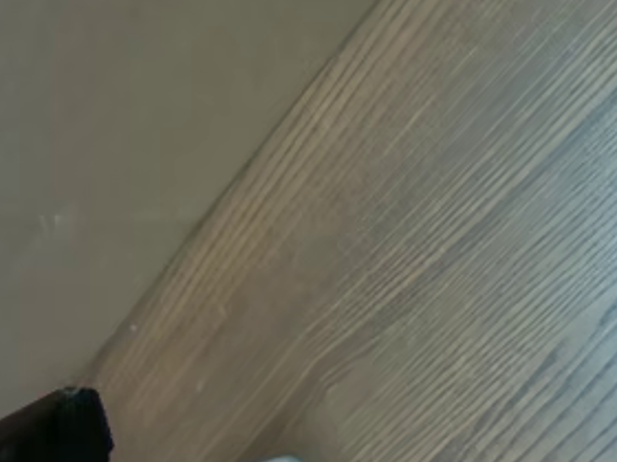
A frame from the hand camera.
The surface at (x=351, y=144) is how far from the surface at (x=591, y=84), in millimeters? 175 mm
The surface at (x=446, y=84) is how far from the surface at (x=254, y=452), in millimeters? 308 mm
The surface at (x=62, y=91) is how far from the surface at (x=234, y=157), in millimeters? 159 mm
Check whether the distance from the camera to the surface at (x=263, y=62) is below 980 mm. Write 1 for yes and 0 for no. 1
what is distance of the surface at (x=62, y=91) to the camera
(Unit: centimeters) 41.5 cm
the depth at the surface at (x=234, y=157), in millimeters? 551 mm
